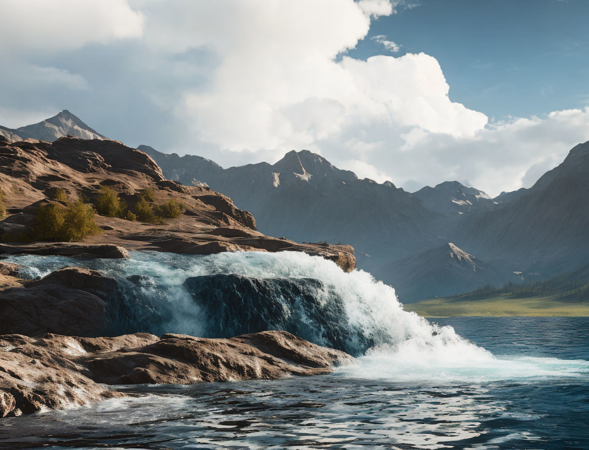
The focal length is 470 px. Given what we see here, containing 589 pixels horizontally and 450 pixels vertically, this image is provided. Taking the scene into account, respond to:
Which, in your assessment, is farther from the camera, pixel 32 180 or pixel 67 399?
pixel 32 180

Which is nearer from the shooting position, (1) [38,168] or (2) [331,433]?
(2) [331,433]

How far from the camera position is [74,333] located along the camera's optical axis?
2822 cm

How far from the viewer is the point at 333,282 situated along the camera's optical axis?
42.6 metres

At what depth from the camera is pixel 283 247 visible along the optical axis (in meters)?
58.3

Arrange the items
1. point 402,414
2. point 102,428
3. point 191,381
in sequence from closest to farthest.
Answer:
1. point 102,428
2. point 402,414
3. point 191,381

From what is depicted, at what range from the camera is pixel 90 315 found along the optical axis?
1155 inches

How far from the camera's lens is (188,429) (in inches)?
499

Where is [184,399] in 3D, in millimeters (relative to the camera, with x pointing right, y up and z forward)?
(-4037, -6450, 17297)

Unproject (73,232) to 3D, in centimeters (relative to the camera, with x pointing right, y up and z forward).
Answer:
(-2287, -81, 4869)

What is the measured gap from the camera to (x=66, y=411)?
46.7ft

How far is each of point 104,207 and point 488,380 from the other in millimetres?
55228

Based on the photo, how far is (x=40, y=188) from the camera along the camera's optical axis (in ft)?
214

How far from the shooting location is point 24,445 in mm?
10281

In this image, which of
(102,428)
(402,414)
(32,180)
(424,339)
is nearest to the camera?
(102,428)

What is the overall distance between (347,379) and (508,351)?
30768 millimetres

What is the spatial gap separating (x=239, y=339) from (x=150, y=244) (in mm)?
26334

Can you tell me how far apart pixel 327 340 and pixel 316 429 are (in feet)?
80.7

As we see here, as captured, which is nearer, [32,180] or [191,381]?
[191,381]

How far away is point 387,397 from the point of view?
18.7 metres

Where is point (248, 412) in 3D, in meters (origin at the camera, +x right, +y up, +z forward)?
(-1.48, -6.09, 15.24)

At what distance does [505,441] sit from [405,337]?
1170 inches

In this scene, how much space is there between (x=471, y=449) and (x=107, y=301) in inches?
1022
